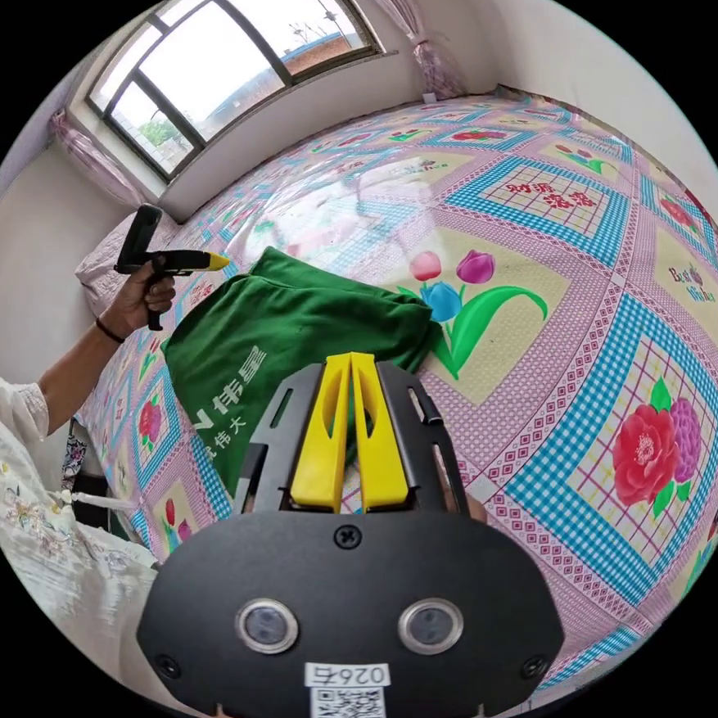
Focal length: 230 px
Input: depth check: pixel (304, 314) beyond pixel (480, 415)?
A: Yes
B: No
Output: A
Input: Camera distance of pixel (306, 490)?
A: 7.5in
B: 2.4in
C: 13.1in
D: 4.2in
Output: B
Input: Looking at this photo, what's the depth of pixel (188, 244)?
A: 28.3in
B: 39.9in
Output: B
